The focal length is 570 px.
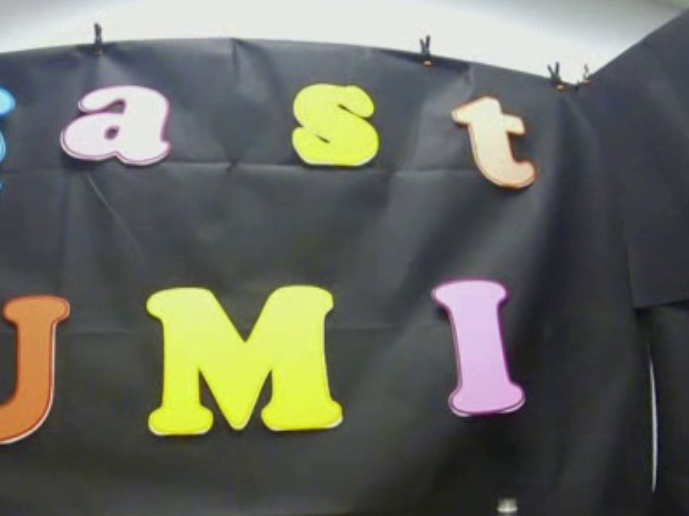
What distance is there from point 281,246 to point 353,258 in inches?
5.31

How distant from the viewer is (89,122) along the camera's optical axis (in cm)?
102.8

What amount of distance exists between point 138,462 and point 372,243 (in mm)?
618

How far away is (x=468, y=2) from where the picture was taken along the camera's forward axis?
155.2 cm

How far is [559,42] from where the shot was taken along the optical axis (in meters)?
1.521

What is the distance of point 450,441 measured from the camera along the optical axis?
0.907 m

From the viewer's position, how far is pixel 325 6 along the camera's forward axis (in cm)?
139.1

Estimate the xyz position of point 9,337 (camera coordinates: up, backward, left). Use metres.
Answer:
(-0.126, -0.813, 0.563)

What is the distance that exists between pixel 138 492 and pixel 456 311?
2.173ft

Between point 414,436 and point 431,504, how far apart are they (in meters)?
0.138

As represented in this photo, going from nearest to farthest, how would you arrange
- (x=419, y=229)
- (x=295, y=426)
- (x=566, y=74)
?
1. (x=295, y=426)
2. (x=419, y=229)
3. (x=566, y=74)

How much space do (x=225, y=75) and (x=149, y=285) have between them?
57.2cm

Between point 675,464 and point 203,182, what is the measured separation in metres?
1.118

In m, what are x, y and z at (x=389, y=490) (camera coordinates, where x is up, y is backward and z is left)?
(-0.431, -0.846, -0.085)

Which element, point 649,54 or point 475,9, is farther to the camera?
point 475,9

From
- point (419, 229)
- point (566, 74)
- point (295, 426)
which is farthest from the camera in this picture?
point (566, 74)

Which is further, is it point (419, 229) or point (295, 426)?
point (419, 229)

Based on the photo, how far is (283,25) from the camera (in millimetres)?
1315

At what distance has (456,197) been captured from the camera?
45.39 inches

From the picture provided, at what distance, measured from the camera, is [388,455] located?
873 mm

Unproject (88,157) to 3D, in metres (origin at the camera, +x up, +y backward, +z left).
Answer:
(0.246, -0.994, 0.479)

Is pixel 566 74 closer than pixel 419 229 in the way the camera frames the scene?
No

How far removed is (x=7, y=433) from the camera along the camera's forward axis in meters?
0.737
